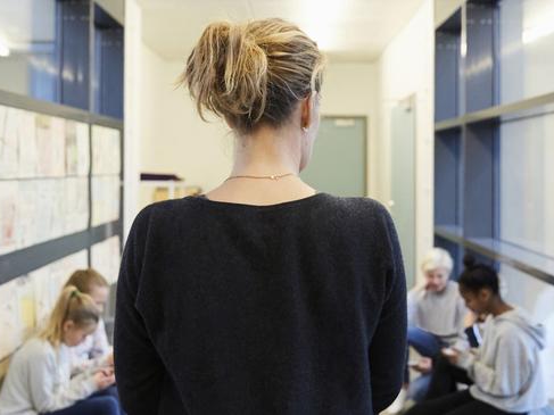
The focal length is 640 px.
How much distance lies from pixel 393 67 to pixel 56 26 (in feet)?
9.45

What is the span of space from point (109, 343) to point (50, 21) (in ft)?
5.57

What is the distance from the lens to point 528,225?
2.72 m

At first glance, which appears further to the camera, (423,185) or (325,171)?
(325,171)

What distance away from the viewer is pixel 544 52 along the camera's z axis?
2.47 m

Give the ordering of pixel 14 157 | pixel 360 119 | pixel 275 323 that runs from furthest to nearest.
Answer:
pixel 360 119 → pixel 14 157 → pixel 275 323

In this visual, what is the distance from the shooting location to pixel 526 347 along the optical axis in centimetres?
219

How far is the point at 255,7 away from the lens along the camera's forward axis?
4.10 m

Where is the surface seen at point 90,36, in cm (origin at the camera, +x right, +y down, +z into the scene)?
(-95, -87, 324)

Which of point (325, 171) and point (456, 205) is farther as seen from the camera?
point (325, 171)

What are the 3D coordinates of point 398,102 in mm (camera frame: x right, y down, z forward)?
(908, -781, 4789)

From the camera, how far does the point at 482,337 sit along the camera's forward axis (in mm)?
2461

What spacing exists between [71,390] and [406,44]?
3.31 m

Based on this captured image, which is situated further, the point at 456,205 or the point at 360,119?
the point at 360,119

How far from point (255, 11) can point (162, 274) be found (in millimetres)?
3613

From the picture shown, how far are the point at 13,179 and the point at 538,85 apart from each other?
2023 mm

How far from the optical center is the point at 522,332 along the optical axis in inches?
86.1

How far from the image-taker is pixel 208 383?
802 millimetres

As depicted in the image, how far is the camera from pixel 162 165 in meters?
6.35

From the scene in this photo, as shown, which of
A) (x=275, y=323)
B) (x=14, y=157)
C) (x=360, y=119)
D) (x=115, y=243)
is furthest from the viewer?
(x=360, y=119)

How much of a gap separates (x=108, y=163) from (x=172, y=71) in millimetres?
3020

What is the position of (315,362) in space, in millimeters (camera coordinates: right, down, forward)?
(49, 195, 806)

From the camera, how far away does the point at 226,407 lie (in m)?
0.80
